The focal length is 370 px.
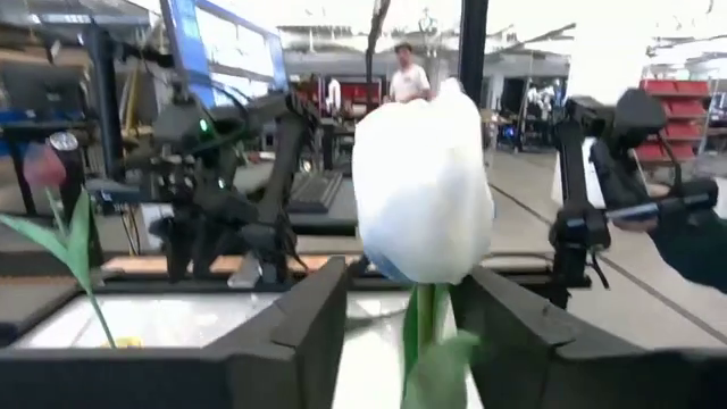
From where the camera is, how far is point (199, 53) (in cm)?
96.2

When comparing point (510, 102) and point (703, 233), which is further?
point (510, 102)

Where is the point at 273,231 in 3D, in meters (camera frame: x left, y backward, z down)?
(0.168, -0.660, 0.041)

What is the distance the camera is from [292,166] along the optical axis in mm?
736

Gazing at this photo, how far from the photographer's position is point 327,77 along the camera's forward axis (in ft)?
17.700

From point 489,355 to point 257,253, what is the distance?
0.670 meters

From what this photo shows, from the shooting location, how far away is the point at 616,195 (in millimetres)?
575

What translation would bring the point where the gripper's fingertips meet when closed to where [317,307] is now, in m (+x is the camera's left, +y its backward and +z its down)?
(0.020, 0.036, 0.001)

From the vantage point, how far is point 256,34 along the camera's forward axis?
4.315ft

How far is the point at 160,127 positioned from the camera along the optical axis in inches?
18.08

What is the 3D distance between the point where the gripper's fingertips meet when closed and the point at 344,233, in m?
0.876

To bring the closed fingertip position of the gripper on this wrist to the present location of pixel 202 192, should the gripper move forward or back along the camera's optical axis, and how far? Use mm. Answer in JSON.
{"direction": "forward", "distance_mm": 367}

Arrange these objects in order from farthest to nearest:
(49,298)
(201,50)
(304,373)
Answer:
(201,50) → (49,298) → (304,373)

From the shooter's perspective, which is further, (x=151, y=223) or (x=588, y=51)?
(x=588, y=51)

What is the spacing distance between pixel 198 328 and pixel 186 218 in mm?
226

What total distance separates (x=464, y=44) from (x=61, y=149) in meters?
2.408

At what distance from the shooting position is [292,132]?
75.0 centimetres

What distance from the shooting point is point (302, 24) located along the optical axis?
17.166 feet

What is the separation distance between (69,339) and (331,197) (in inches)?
27.75

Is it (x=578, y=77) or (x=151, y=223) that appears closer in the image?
(x=151, y=223)

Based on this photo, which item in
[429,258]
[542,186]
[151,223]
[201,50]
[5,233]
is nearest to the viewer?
[429,258]

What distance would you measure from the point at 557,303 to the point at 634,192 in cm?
28.6

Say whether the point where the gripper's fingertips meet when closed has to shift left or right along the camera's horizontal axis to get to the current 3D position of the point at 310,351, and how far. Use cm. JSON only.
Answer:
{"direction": "left", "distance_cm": 2.0}

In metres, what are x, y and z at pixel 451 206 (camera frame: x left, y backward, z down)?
(-0.020, -0.087, 0.000)

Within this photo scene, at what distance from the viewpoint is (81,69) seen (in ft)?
11.942

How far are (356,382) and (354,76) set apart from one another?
5411 mm

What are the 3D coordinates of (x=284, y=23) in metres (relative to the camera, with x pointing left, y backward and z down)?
(1.174, -5.222, -2.639)
